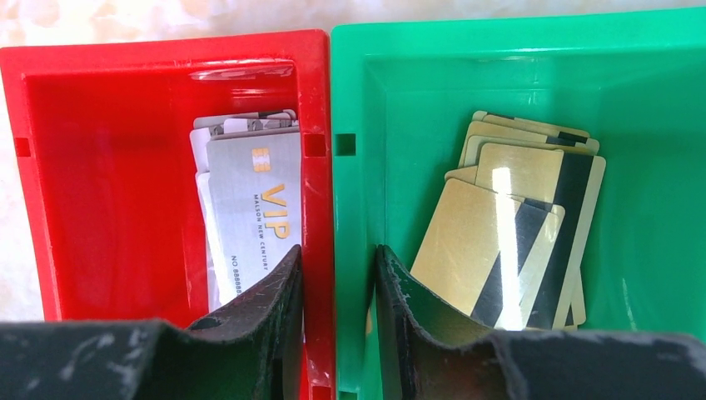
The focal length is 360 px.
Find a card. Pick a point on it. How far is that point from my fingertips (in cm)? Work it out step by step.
Where the fingertips would meet: pixel (343, 252), depth ~ 14.9 cm
Card: pixel (491, 233), depth ~ 17.4 cm
Forward = object depth - fingertip depth = 17.4 - 14.9 = 2.5 cm
Right of the fingertips ~ 7.1 cm
Down from the fingertips ~ -0.5 cm
Total distance = sqrt(forward**2 + right**2 + down**2) = sqrt(2.5**2 + 7.1**2 + (-0.5)**2) = 7.5 cm
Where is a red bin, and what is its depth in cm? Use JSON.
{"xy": [106, 100], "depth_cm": 15.2}
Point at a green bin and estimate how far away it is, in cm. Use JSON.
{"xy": [616, 62], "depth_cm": 11.5}
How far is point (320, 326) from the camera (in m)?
0.072
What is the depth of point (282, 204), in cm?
16.5
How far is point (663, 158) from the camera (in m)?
0.145
